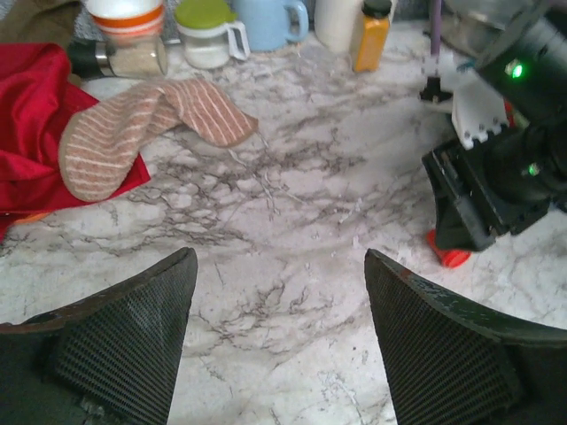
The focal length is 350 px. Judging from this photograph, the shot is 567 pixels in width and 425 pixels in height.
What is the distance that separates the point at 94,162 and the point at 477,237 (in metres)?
0.400

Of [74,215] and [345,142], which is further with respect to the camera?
[345,142]

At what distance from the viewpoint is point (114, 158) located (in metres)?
0.399

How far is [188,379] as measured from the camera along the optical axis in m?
0.329

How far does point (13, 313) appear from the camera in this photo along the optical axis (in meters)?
0.356

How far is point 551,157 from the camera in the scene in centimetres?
24.1

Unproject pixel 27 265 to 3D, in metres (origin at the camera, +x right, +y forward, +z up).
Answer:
(-0.286, 0.384, -0.058)

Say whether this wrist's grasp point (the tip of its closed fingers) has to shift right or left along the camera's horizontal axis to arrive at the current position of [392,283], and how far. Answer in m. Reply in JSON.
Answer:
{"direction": "right", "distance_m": 0.042}

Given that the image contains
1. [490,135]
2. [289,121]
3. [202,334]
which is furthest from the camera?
[289,121]

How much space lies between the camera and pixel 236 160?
472 mm

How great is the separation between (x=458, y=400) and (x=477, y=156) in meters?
0.270

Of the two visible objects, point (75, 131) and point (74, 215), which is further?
point (74, 215)

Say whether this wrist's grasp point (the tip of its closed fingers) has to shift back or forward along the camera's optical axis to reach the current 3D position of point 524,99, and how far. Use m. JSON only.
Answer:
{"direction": "forward", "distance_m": 0.069}

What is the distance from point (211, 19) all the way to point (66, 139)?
27.8 cm

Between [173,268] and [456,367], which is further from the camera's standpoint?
[173,268]

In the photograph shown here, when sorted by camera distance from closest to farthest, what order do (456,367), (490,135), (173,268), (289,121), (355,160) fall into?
(456,367) < (173,268) < (490,135) < (355,160) < (289,121)

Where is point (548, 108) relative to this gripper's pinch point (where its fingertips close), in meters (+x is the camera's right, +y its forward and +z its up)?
(0.172, 0.064, 0.084)

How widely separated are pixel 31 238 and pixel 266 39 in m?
0.449

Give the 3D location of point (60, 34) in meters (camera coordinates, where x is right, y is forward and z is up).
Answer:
(-0.355, 0.547, 0.285)

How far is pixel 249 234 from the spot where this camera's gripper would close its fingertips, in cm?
26.6

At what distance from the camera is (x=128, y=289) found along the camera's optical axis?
0.312 feet

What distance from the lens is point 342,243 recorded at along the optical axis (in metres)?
0.410

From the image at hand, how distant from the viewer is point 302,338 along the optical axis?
1.154 ft

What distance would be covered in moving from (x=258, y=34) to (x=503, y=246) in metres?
0.477

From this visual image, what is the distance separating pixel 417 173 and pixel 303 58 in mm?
285

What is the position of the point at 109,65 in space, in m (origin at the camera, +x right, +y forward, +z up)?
(-0.263, 0.520, 0.225)

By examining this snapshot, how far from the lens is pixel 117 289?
9.4 cm
